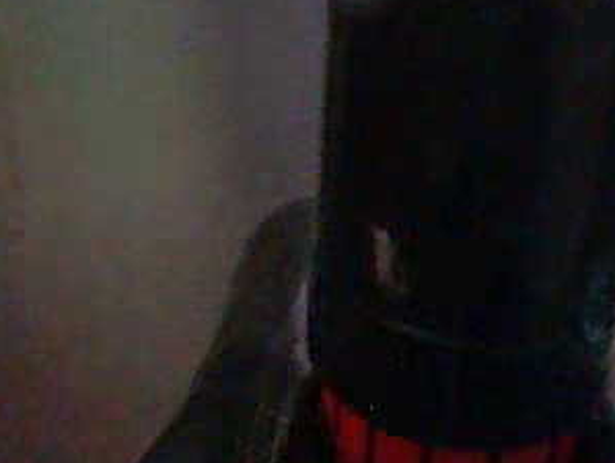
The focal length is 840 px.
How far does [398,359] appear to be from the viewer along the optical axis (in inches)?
2.31

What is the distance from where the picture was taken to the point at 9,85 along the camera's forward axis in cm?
39.6

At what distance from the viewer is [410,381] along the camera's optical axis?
0.193ft

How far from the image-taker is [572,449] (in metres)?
0.064

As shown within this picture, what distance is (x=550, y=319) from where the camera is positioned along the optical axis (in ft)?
0.186

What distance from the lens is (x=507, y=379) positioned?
5.8cm

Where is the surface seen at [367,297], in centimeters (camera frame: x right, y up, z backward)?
(0.4, -0.5, -5.9)

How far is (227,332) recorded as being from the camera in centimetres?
7.0

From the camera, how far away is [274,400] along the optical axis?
62 mm

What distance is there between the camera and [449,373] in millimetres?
58

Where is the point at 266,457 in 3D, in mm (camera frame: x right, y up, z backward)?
(-3, -16, -58)
